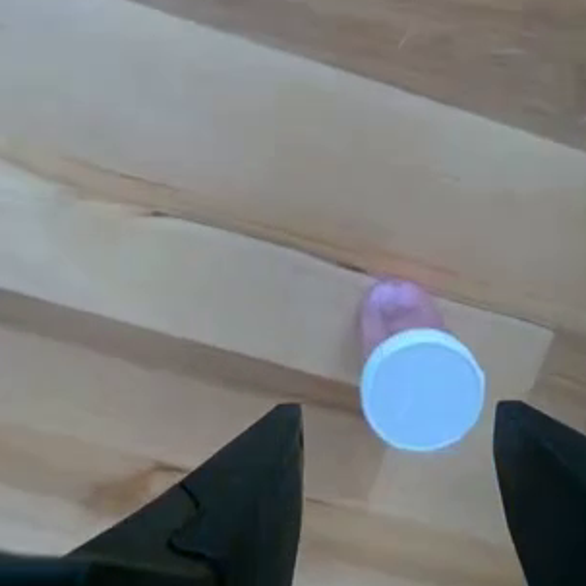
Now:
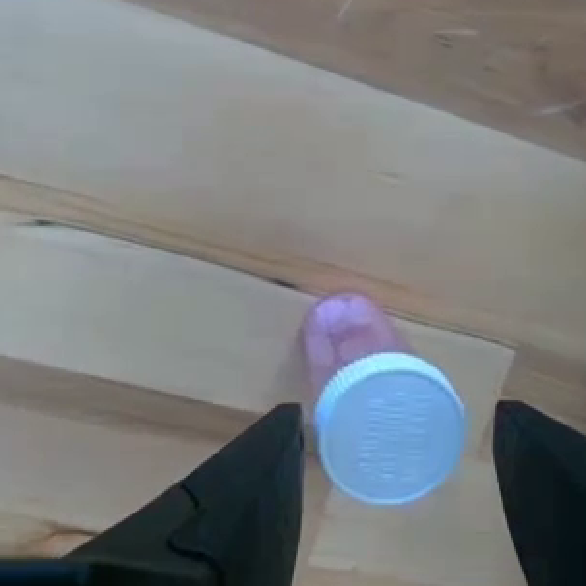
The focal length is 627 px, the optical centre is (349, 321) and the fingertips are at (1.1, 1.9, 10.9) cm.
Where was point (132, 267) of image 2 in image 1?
[226, 251]
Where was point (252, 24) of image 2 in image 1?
[331, 49]
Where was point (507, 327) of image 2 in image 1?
[548, 311]
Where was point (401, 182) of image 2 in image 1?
[455, 183]
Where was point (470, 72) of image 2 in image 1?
[519, 86]
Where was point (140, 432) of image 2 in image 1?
[226, 387]
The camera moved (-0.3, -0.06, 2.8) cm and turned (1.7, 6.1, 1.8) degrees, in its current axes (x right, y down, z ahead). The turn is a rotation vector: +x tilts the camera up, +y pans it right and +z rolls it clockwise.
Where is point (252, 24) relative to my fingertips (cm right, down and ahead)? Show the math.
Same point in image 1: (331, 49)
Lens distortion: small
Corrected for the turn = (331, 49) rotated by (-1.7, -6.1, -1.8) degrees = (256, 70)
Parallax in y = 70 - 24 = 46 px
Pixels from centre = 70 - 321 = -251 px
Depth = (focal length · move down - pixels from centre · move ahead) / parallax = (627 · (-0.06) - (-251) · 2.8) / 46 = (-37.62 - (-702.8)) / 46 = 665.18 / 46 = 14.5 cm
Right of the camera = (x - centre x) · depth / focal length = (252 - 349) · 14.5 / 627 = -2.2 cm
Down from the camera = (y - centre y) · depth / focal length = (24 - 321) · 14.5 / 627 = -6.9 cm
From the fingertips = (right, down, depth) - fingertips = (-2.2, -6.9, 14.5) - (1.1, 1.9, 10.9) = (-3.3, -8.8, 3.6) cm
Between the fingers? no
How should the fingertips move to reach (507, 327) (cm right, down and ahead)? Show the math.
Same point in image 1: (548, 311)
Lens distortion: small
Corrected for the turn = (548, 311) rotated by (-1.7, -6.1, -1.8) degrees = (477, 325)
Parallax in x = 477 - 507 = -30 px
Pixels from centre = 477 - 349 = 128 px
Depth = (focal length · move right - pixels from centre · move ahead) / parallax = (627 · (-0.3) - 128 · 2.8) / (-30) = (-188.1 - 358.4) / (-30) = -546.5 / (-30) = 18.2 cm
Right of the camera = (x - centre x) · depth / focal length = (507 - 349) · 18.2 / 627 = 4.6 cm
Down from the camera = (y - centre y) · depth / focal length = (327 - 321) · 18.2 / 627 = 0.2 cm
From the fingertips = (right, down, depth) - fingertips = (4.6, 0.2, 18.2) - (1.1, 1.9, 10.9) = (3.5, -1.7, 7.3) cm
Between the fingers? no
